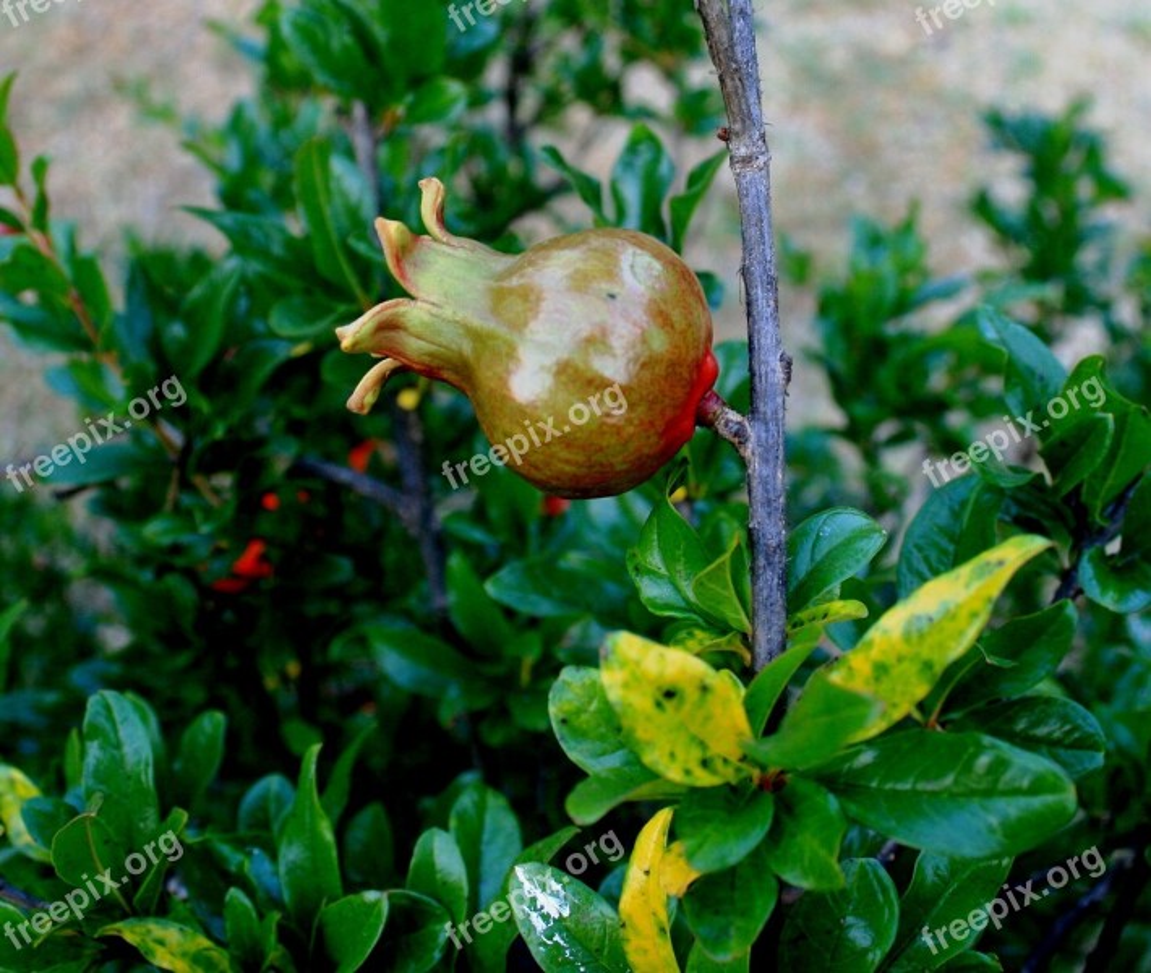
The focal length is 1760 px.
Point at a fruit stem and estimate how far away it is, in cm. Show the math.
Location: (725, 424)
Edge pixels: (702, 398), (749, 464)
Apparent size = √((749 - 702)² + (464 - 398)²) = 81 px
Actual size ≈ 1.4 cm
Distance = focal length · actual size / apparent size = 1760 · 1.4 / 81 = 30.4 cm
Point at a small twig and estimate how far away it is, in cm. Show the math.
Location: (359, 485)
Edge pixels: (300, 458), (414, 518)
Apparent size = √((414 - 300)² + (518 - 458)²) = 129 px
Actual size ≈ 3.5 cm
Distance = focal length · actual size / apparent size = 1760 · 3.5 / 129 = 47.8 cm
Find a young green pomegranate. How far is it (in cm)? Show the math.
Location: (547, 347)
Edge pixels: (378, 305), (699, 399)
Apparent size = √((699 - 378)² + (399 - 305)²) = 334 px
Actual size ≈ 5.5 cm
Distance = focal length · actual size / apparent size = 1760 · 5.5 / 334 = 29.0 cm
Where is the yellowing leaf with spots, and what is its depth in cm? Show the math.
Location: (928, 633)
Edge pixels: (851, 738), (1035, 535)
Apparent size = √((1035 - 851)² + (738 - 535)²) = 274 px
Actual size ≈ 4.1 cm
Distance = focal length · actual size / apparent size = 1760 · 4.1 / 274 = 26.3 cm
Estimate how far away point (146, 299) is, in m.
0.463
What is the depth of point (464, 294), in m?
0.294
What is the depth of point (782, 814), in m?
0.282
